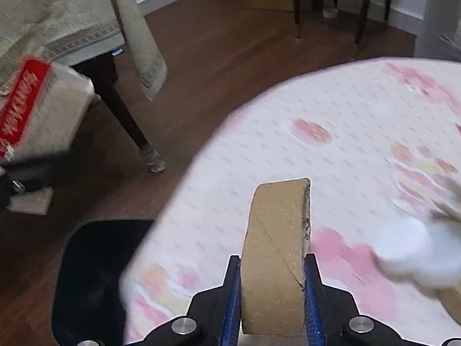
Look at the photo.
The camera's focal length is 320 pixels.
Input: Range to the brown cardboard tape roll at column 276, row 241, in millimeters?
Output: 118 millimeters
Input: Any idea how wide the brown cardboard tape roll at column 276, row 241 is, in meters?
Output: 0.023 meters
